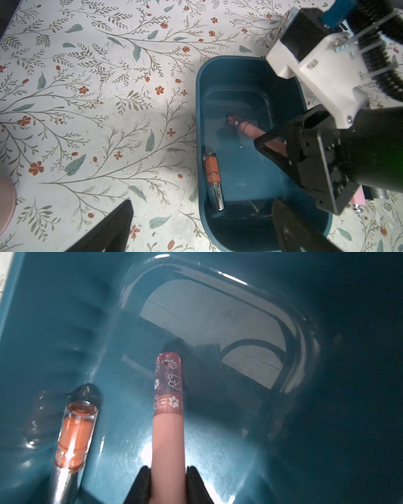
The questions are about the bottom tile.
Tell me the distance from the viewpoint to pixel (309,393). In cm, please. About 12.5 cm
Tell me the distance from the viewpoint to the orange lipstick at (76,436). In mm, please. About 114 mm
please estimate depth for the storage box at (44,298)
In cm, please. About 6.7 cm
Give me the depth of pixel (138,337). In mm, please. About 123 mm
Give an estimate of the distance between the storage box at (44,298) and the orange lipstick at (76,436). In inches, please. About 3.4 in
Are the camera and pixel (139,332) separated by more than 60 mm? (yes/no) Yes
